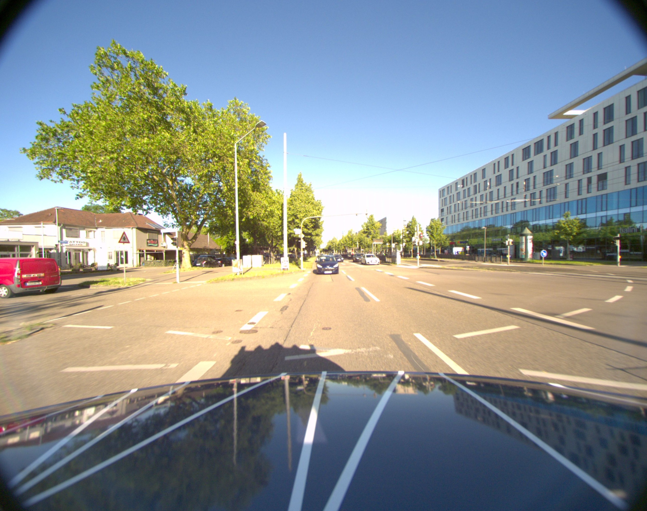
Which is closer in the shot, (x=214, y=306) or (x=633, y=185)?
(x=214, y=306)

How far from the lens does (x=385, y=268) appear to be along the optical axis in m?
22.7

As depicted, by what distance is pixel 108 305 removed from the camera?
8.49 m

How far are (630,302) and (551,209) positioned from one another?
174 ft

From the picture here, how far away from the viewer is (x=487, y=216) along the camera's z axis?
201 feet

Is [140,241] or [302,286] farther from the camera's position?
[140,241]

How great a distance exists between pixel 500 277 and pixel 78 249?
5667 cm

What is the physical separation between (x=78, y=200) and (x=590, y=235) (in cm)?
6809

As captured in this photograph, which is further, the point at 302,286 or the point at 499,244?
the point at 499,244

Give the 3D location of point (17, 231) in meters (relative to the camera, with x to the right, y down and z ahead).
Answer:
(-36.92, -3.14, 27.31)

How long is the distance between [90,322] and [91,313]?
1.55 m

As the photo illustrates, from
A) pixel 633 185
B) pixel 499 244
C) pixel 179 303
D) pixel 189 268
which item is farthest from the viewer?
pixel 499 244

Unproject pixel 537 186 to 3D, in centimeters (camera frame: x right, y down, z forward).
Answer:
(4430, -1486, 4735)

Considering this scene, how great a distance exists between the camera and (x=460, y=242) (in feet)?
240

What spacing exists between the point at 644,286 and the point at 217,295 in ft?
57.9

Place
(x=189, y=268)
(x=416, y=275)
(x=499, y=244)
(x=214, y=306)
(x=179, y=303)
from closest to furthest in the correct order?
(x=214, y=306)
(x=179, y=303)
(x=416, y=275)
(x=189, y=268)
(x=499, y=244)

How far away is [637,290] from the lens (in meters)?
8.32

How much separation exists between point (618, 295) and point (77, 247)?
55.3 meters

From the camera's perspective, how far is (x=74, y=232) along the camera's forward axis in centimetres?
3471

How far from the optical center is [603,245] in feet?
215

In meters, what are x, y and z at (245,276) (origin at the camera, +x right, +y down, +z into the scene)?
(-5.90, 1.33, 16.86)

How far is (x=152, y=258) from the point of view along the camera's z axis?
40344 mm

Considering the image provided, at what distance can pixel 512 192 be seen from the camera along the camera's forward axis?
53553mm
